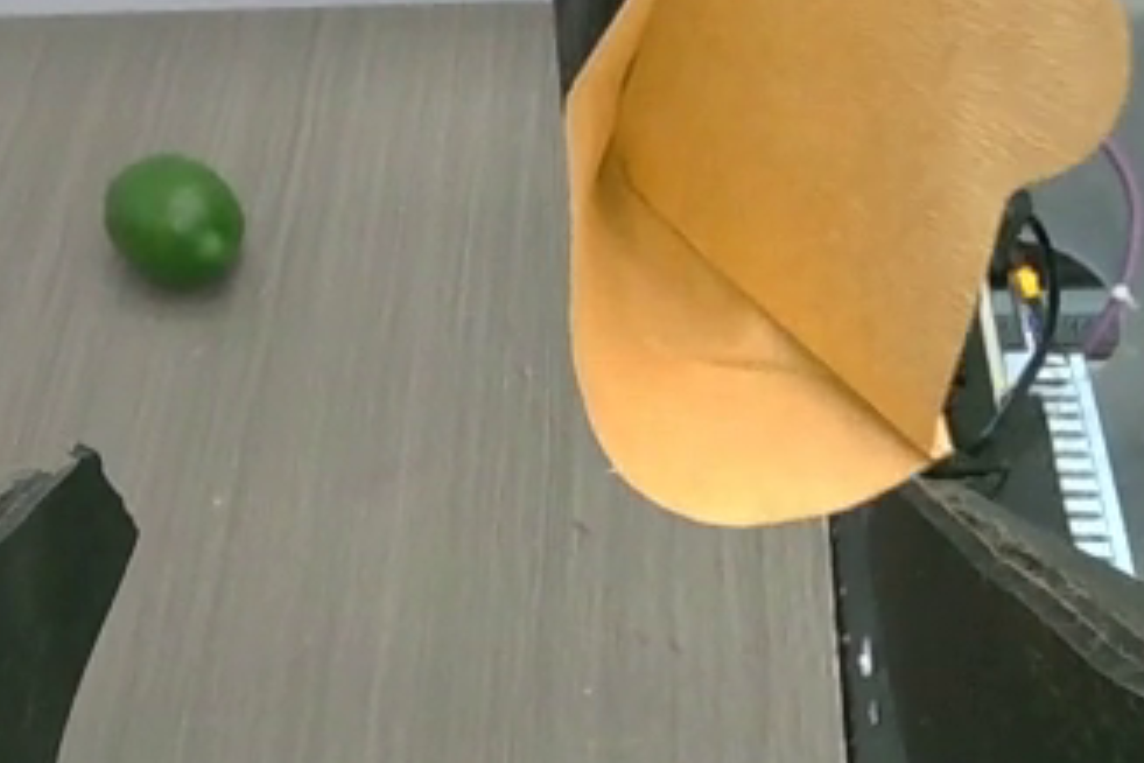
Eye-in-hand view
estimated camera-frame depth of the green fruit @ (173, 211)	71.4 cm
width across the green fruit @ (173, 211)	7.7 cm
